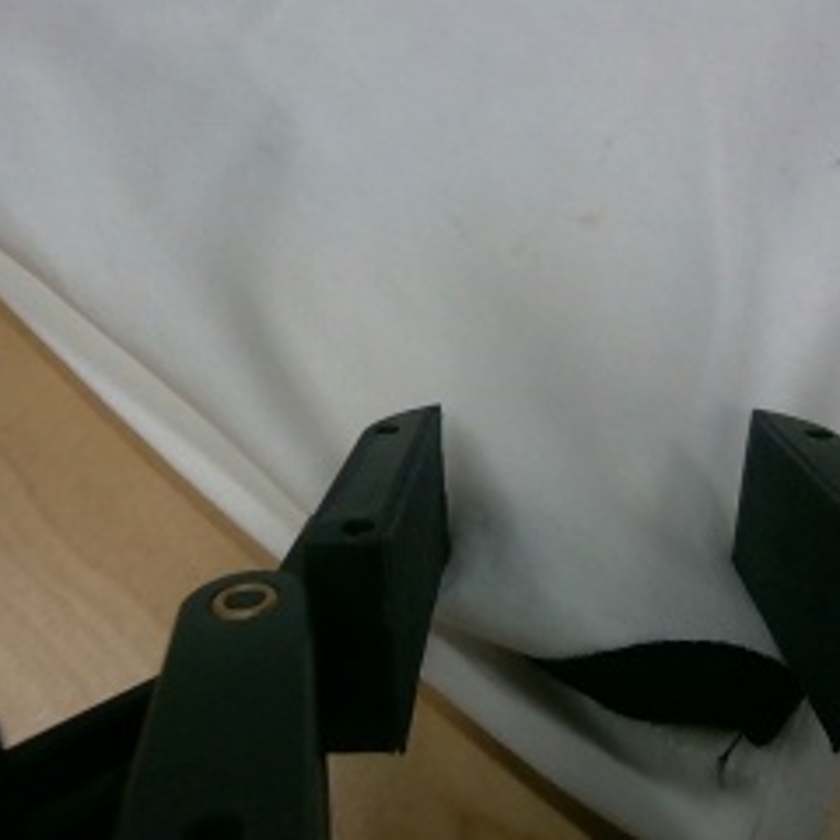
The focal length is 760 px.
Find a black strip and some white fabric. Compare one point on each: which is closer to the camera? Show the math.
Black strip: pixel (680, 684), depth ≈ 8.6 cm
White fabric: pixel (610, 222), depth ≈ 13.2 cm
Compare the depths: 8.6 < 13.2
Closer to the camera: black strip
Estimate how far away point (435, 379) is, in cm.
11.2
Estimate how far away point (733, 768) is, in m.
0.09
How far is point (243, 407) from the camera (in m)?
0.11
